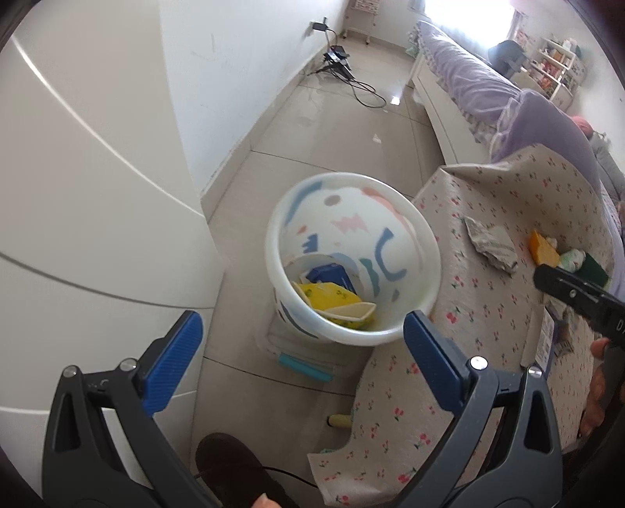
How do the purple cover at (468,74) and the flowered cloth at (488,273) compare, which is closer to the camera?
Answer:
The flowered cloth
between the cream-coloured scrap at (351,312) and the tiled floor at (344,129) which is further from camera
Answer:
The tiled floor
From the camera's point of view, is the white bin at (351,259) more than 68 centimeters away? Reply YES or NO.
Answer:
NO
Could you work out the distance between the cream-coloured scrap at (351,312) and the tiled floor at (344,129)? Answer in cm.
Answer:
77.3 centimeters
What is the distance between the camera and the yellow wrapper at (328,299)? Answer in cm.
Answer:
33.4 centimeters
